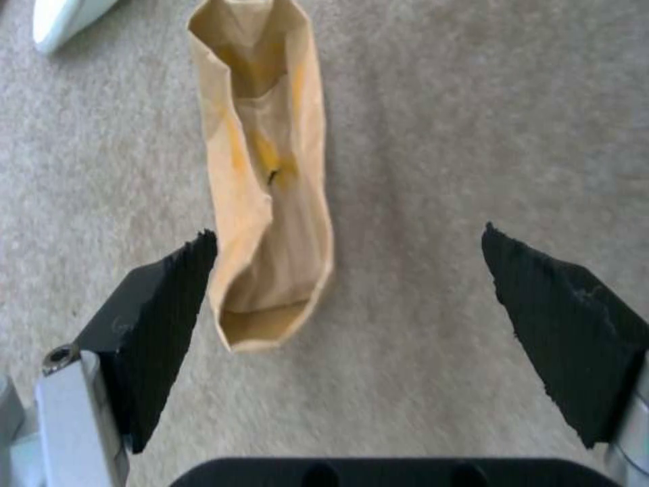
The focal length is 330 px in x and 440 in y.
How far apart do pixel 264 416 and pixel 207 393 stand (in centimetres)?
4.6

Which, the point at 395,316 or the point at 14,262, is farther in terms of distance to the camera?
the point at 14,262

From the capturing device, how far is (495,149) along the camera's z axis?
0.24 m

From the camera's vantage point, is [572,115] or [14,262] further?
[14,262]

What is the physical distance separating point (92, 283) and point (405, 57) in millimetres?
293

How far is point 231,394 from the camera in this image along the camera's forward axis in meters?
0.24

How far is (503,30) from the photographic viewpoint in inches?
9.93

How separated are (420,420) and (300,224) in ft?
0.44

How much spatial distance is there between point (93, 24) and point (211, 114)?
17.6 cm

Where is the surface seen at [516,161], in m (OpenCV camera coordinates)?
(0.138, -0.045, 0.234)

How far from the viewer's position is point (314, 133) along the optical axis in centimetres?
19.6

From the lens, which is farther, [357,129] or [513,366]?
[357,129]

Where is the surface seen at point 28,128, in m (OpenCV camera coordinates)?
(-0.282, -0.083, 0.311)

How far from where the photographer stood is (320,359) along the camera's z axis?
23.4 cm

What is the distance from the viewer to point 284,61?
0.814 feet

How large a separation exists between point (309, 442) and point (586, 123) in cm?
25.7

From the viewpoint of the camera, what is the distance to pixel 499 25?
0.831 feet

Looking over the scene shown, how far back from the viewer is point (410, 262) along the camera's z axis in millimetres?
234

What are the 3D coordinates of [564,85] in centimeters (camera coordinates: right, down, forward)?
(17.5, -8.7, 23.8)

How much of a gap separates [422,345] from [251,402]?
0.410 ft

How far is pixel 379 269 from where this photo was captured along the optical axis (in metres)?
0.24
